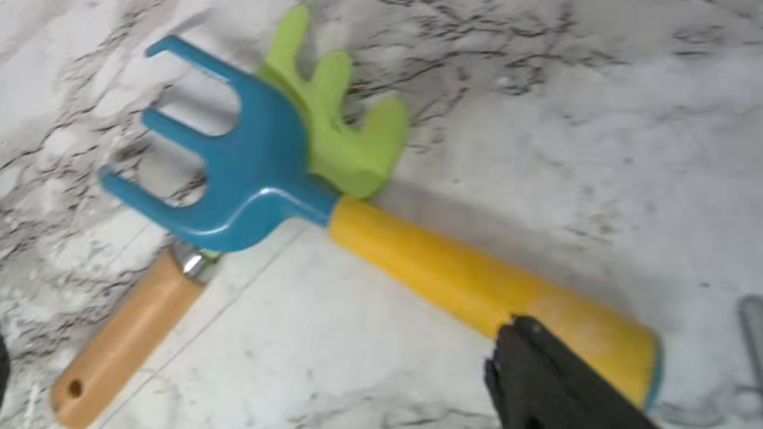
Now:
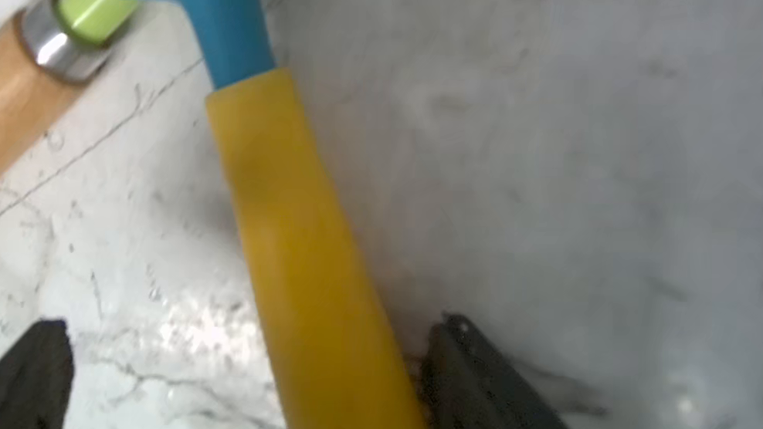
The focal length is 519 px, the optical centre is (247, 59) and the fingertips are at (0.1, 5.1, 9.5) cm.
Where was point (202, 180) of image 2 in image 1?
[275, 337]
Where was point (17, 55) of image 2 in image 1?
[173, 269]
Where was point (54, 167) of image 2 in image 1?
[179, 347]
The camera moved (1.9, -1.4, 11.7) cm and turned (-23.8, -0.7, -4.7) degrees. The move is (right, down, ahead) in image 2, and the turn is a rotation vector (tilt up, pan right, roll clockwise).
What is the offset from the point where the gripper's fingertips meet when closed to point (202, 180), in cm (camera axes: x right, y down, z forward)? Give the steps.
Match in image 1: (275, 337)
Lens distortion: small, but non-square pixels can throw off triangulation
Depth by eye ~ 12.0 cm
Right of the camera ~ -1.1 cm
Down from the camera ~ 2.6 cm
From the fingertips = (right, down, depth) - fingertips = (-1.1, 2.6, 12.0) - (0.1, 5.1, 9.5) = (-1.2, -2.5, 2.5) cm
If I closed now, would that point be between the fingertips? no
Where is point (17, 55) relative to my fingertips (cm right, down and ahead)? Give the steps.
Match in image 1: (173, 269)
Lens distortion: small
Corrected for the turn = (173, 269) rotated by (23.8, 0.7, 4.7) degrees = (177, 37)
Disparity in x = 177 - 17 = 160 px
Pixels from centre = 177 - 247 = -70 px
Depth = (focal length * move right - pixels from centre * move ahead) / disparity = (519 * 1.9 - (-70) * 11.7) / 160 = (986.1 - (-819)) / 160 = 1805.1 / 160 = 11.3 cm
Right of the camera = (x - centre x) * depth / focal length = (17 - 247) * 11.3 / 519 = -5.0 cm
Down from the camera = (y - centre y) * depth / focal length = (55 - 59) * 11.3 / 519 = -0.1 cm
From the fingertips = (right, down, depth) - fingertips = (-5.0, -0.1, 11.3) - (0.1, 5.1, 9.5) = (-5.1, -5.2, 1.8) cm
If I closed now, would that point be between the fingertips? no
